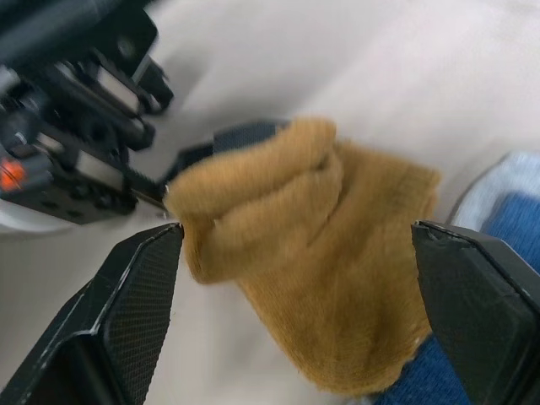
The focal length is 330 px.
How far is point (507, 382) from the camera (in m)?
0.06
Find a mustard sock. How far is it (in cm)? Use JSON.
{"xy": [328, 278], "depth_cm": 12.6}
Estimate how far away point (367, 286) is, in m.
0.12
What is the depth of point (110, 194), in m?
0.13
